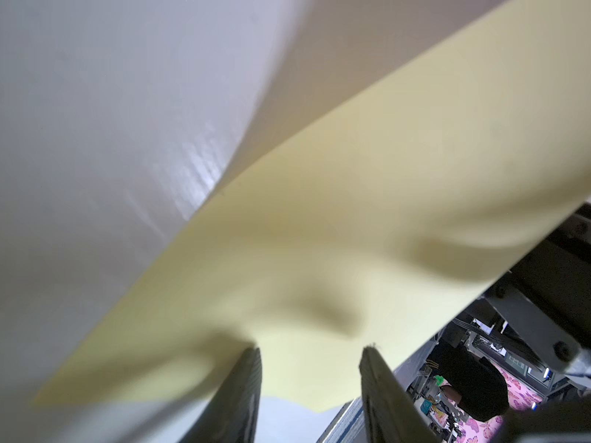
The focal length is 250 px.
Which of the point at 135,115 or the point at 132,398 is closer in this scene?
the point at 135,115

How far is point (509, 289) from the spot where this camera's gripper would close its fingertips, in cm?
14.2

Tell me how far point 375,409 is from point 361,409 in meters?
0.25

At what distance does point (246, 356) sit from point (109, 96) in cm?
8.0

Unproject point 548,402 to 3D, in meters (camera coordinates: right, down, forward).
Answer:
(0.112, 0.075, 0.102)

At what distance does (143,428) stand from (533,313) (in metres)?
0.20

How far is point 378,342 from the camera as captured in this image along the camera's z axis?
13.6 cm

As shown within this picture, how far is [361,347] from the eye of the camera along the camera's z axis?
13.4cm

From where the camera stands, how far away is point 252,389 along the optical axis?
3.36 inches

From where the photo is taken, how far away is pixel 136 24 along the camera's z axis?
1.58 inches

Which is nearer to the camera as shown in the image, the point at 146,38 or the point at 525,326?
the point at 146,38

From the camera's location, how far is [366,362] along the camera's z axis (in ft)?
0.28

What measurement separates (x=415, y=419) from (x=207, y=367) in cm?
7.0

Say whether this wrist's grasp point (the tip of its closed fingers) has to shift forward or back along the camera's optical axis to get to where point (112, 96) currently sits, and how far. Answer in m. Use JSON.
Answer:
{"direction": "back", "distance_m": 0.053}

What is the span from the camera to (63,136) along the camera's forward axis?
4.2 cm

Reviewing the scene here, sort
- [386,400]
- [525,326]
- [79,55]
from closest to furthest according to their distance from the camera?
[79,55] < [386,400] < [525,326]

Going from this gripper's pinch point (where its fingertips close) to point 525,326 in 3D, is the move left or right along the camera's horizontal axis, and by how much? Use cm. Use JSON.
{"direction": "right", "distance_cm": 13.0}

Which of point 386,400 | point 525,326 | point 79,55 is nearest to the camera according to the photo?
point 79,55

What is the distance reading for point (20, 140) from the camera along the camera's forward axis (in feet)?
0.13

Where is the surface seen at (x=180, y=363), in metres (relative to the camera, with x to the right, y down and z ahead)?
(-0.038, 0.044, 0.085)

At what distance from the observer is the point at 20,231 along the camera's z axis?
0.04 m

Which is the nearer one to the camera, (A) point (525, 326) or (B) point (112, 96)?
(B) point (112, 96)

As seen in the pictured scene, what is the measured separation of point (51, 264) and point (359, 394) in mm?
191

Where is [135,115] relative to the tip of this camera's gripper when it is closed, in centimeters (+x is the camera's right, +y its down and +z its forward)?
(-3.4, -6.8, -5.0)

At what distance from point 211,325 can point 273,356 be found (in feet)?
0.12

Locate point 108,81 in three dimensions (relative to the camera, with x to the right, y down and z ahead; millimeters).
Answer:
(-30, -21, 41)

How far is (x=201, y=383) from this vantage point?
0.312 feet
